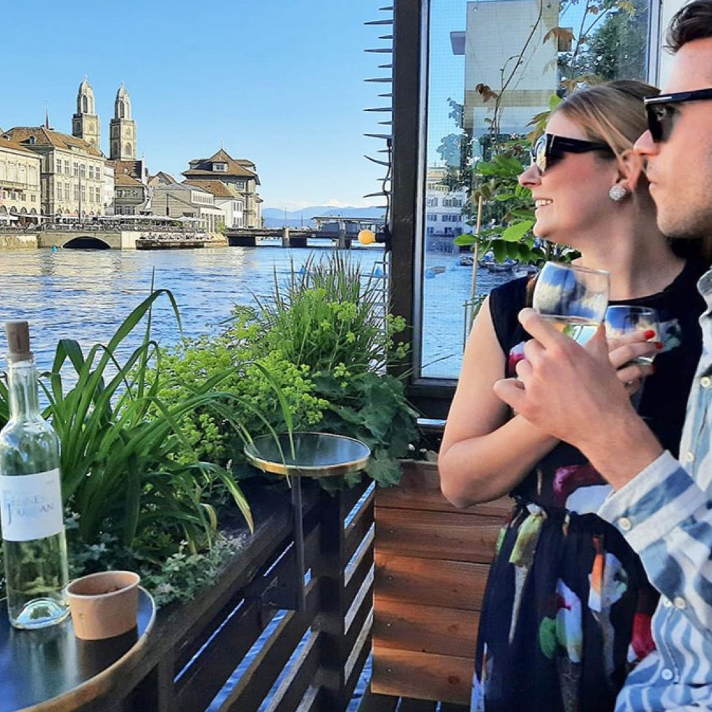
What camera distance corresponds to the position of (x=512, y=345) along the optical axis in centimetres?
112

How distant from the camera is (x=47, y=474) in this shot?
32.8 inches

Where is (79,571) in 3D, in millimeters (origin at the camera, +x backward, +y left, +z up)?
(-951, 380, -297)

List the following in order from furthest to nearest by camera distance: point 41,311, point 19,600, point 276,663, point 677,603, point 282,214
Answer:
point 282,214 → point 41,311 → point 276,663 → point 19,600 → point 677,603

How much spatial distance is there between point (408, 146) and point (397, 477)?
1313 mm

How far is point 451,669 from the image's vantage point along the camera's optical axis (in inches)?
88.5

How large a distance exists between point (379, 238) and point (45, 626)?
2111 millimetres

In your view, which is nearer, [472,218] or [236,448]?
[236,448]

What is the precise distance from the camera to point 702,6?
786 mm

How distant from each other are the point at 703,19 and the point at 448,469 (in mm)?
690

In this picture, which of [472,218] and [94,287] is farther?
[94,287]

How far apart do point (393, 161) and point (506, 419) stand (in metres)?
1.78

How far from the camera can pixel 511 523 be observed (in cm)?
112

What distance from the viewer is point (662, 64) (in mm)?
2431

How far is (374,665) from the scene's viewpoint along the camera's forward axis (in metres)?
2.30

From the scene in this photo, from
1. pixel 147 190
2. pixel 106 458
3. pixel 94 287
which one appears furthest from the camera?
pixel 147 190

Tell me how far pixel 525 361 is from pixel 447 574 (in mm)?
1641

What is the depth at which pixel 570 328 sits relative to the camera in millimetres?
776

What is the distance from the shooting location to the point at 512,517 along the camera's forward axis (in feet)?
3.70

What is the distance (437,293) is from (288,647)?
1.60 m

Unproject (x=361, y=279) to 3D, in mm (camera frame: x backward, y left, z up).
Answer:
(-2645, -22, 294)

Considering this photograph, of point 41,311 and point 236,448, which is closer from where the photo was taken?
point 236,448

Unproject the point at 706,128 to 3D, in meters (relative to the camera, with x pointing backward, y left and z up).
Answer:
(-0.74, -0.37, 0.24)
